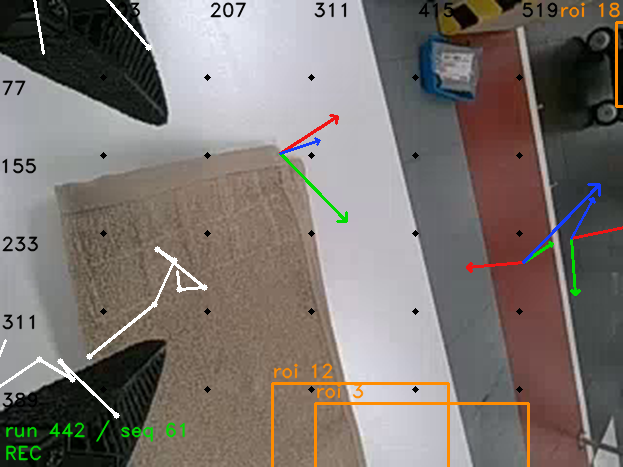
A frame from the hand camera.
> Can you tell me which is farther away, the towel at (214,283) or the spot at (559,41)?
the spot at (559,41)
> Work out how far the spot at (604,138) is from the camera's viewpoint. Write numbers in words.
three hundred thirty-two centimetres
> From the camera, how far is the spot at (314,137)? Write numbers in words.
thirty-four centimetres
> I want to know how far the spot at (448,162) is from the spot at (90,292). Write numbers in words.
one hundred eighty-eight centimetres
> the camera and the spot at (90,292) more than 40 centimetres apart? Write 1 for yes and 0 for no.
0
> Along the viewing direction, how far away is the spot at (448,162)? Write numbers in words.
one hundred ninety-two centimetres
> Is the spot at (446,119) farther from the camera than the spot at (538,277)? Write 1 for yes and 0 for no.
0
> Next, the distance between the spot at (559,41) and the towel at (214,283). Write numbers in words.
three hundred thirty-eight centimetres
